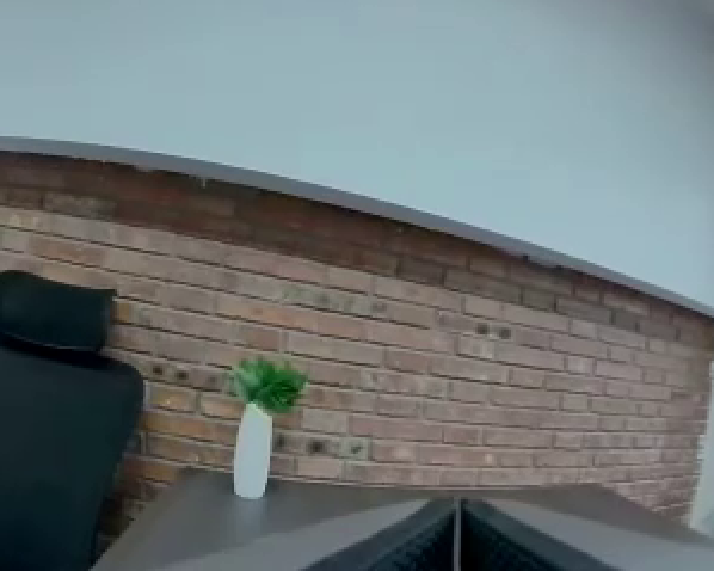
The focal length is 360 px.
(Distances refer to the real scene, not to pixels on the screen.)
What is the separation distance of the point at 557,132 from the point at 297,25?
0.760 meters

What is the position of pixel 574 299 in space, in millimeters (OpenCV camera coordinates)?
(662, 35, 975)

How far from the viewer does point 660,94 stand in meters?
0.997

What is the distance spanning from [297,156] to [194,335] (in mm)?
474

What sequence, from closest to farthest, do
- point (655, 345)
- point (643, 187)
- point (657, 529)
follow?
point (657, 529) < point (643, 187) < point (655, 345)

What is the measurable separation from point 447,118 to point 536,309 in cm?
58.6

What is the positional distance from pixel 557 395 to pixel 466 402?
302 mm

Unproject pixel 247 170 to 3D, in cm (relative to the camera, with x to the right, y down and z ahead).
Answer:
(-24.3, -24.8, 79.4)

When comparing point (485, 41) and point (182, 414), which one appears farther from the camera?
point (485, 41)

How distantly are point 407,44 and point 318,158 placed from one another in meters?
0.422

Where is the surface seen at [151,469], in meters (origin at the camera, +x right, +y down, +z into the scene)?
(-0.520, 0.426, 0.798)

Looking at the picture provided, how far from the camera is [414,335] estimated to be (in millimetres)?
910

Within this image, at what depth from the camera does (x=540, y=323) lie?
3.117ft

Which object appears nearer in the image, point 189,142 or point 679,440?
point 189,142

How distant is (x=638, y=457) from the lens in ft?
3.010

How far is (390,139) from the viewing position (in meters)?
0.830

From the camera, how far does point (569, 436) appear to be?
2.977ft

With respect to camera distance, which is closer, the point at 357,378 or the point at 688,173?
the point at 357,378

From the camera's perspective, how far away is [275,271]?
2.953 feet

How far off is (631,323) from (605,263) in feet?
1.103

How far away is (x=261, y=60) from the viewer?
83.0cm

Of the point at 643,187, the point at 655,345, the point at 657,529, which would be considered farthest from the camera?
the point at 655,345

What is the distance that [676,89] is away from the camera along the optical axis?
3.350 ft
